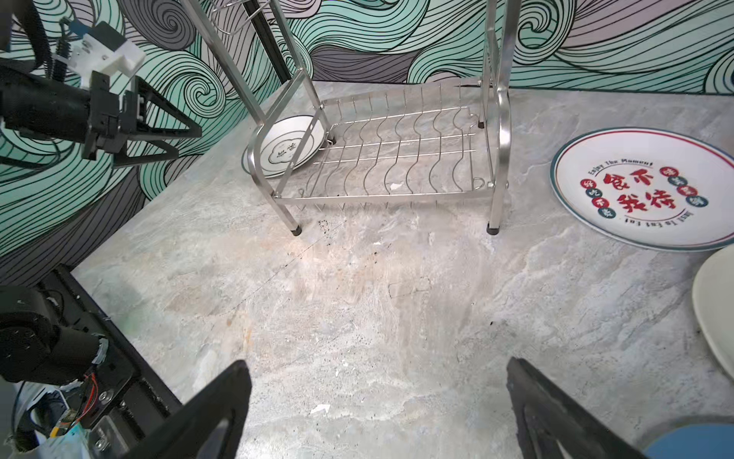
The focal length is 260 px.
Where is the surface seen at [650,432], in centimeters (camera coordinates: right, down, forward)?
(22.9, 16.3, 21.6)

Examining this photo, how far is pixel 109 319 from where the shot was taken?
1.397ft

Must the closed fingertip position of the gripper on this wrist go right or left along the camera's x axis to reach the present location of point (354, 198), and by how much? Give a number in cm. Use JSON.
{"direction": "left", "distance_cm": 2.9}

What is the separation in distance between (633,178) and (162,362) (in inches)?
27.04

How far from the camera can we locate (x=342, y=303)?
346mm

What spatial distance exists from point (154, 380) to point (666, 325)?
601mm

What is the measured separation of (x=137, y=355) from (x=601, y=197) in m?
0.68

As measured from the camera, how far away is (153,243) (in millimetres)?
516

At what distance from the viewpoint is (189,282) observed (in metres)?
0.43

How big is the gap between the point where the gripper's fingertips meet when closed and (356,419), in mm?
224

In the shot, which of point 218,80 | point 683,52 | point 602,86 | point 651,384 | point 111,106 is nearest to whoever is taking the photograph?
point 651,384

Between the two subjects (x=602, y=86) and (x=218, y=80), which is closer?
(x=602, y=86)

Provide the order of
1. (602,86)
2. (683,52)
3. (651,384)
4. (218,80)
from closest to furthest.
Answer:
1. (651,384)
2. (683,52)
3. (602,86)
4. (218,80)

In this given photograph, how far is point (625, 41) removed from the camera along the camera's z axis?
17.38 inches

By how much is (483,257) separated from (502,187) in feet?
0.30

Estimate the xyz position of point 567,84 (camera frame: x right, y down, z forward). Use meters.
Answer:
(0.383, -0.267, 0.521)

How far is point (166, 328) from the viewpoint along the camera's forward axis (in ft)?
1.28

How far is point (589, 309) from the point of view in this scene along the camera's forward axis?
0.911 ft

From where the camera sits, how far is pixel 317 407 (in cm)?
28.4

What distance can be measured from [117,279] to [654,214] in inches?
33.20

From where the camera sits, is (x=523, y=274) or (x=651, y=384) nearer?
(x=651, y=384)

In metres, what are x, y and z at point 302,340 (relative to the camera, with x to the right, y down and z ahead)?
(-0.095, 0.138, 0.330)

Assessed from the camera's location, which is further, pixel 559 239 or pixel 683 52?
pixel 683 52

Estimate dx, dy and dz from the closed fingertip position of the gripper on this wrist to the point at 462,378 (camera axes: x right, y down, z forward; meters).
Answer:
(0.089, 0.097, 0.174)

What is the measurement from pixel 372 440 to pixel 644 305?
0.31 m

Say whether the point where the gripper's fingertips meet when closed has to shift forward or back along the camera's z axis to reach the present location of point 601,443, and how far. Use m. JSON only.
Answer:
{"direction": "back", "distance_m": 0.043}

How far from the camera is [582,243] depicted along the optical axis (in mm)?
319
